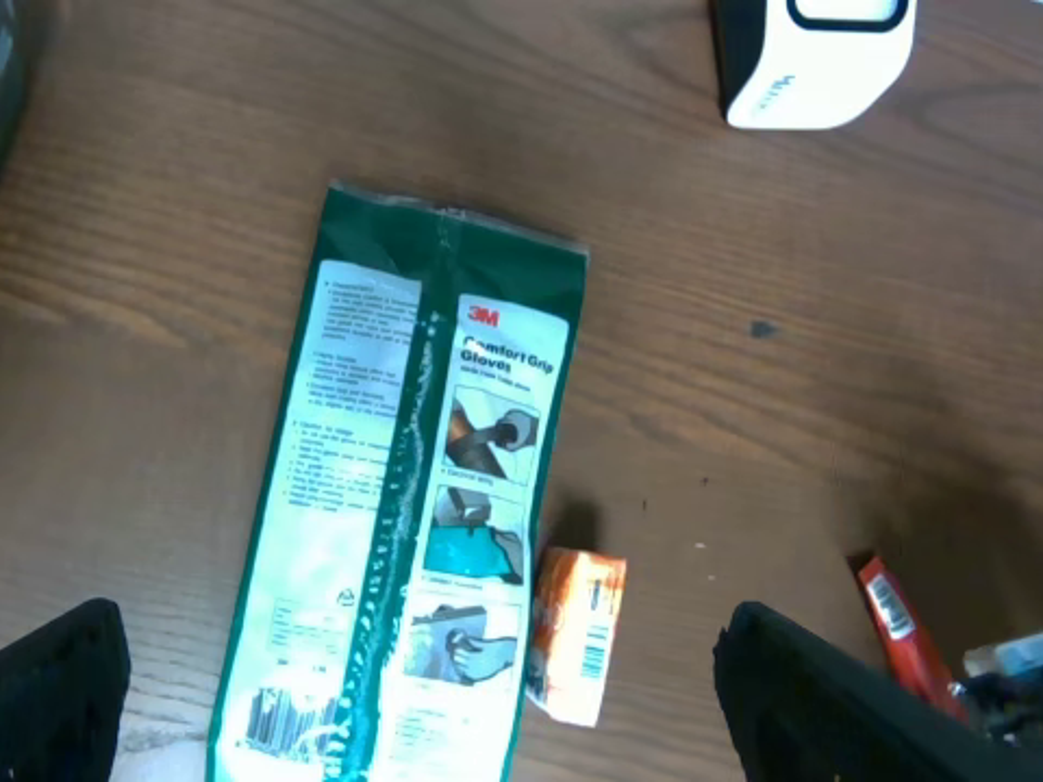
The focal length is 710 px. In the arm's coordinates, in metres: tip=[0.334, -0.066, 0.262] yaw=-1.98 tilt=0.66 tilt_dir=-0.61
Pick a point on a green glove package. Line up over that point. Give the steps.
Green glove package: at (372, 680)
Where the gripper would land: (337, 560)
Offset right in the image ~ 0.017 m
Offset up in the image ~ -0.052 m
Image right, in the arm's axes = (cos(yaw), sin(yaw)) = (cos(-1.98), sin(-1.98)) = (-0.398, -0.917)
Image up, in the arm's axes = (-sin(yaw), cos(yaw)) = (0.917, -0.398)
Move = offset right * image right + offset up * image up = 0.017 * (-0.398, -0.917) + (-0.052) * (0.917, -0.398) = (-0.054, 0.005) m
Target = tip + move = (0.334, -0.066) + (-0.054, 0.005) = (0.280, -0.061) m
Distance to move = sqrt((-0.054)**2 + 0.005**2) = 0.054 m
Lined up already (within 0.02 m)? 0.054 >= 0.02, so no
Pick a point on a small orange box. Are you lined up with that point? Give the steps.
Small orange box: at (579, 594)
Where the gripper would land: (337, 560)
Offset right in the image ~ 0.109 m
Offset up in the image ~ -0.014 m
Image right, in the arm's axes = (cos(yaw), sin(yaw)) = (cos(-1.98), sin(-1.98)) = (-0.398, -0.917)
Image up, in the arm's axes = (-sin(yaw), cos(yaw)) = (0.917, -0.398)
Move = offset right * image right + offset up * image up = 0.109 * (-0.398, -0.917) + (-0.014) * (0.917, -0.398) = (-0.056, -0.094) m
Target = tip + move = (0.334, -0.066) + (-0.056, -0.094) = (0.278, -0.160) m
Distance to move = sqrt((-0.056)**2 + (-0.094)**2) = 0.109 m
Lined up (within 0.02 m)? 0.109 >= 0.02, so no
